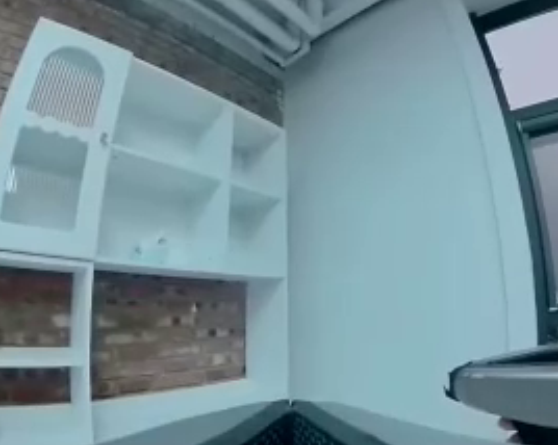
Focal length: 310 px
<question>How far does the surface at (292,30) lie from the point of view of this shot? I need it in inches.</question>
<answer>Close to 59.3 in.</answer>
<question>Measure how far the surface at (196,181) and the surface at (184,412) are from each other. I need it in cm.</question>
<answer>Around 82.7 cm.</answer>
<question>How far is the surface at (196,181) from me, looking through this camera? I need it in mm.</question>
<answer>1054 mm, roughly.</answer>
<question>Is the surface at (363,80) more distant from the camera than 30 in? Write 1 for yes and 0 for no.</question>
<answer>1</answer>
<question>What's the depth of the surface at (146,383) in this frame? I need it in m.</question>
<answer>1.019 m from the camera.</answer>
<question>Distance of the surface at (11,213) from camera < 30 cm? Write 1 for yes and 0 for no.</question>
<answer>0</answer>
